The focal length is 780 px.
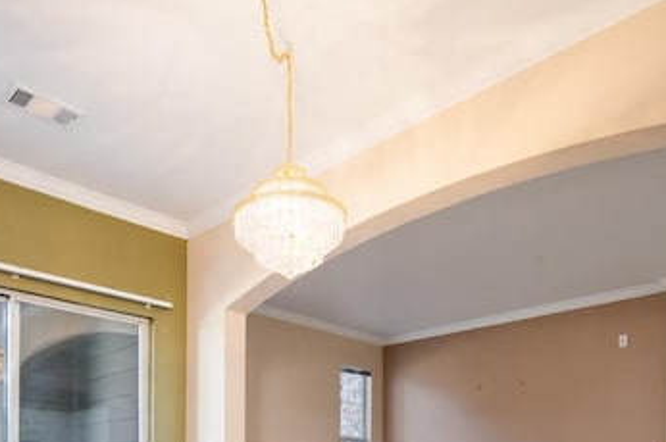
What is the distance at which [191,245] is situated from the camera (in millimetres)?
6266

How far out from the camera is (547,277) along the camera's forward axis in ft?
25.5

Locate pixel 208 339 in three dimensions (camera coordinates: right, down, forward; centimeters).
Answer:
(-96, 92, 596)

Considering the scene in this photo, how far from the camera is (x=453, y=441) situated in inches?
379

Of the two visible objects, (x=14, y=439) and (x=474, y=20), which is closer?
(x=474, y=20)

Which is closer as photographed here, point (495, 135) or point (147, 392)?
point (495, 135)

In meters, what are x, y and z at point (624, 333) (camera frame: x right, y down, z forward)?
(3.10, 1.21, 8.31)

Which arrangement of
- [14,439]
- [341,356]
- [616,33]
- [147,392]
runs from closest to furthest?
[616,33] → [14,439] → [147,392] → [341,356]

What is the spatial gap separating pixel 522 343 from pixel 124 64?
6.66m

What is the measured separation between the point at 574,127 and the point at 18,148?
3310mm

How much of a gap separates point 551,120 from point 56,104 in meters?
2.63

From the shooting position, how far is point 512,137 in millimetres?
3995

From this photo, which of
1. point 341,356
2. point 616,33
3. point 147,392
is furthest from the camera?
point 341,356

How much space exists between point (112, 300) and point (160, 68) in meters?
2.32

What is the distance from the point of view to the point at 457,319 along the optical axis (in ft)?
31.9

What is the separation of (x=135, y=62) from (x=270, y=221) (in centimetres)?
118

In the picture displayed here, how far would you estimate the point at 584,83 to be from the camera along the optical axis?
3.71 m

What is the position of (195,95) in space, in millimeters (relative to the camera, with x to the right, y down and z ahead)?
(-749, -681, 4242)

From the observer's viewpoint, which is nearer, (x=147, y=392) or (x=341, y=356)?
(x=147, y=392)

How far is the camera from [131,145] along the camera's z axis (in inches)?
190

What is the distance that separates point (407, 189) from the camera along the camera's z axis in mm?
4575

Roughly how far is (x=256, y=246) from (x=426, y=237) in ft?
10.5

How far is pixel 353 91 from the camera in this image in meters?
4.30
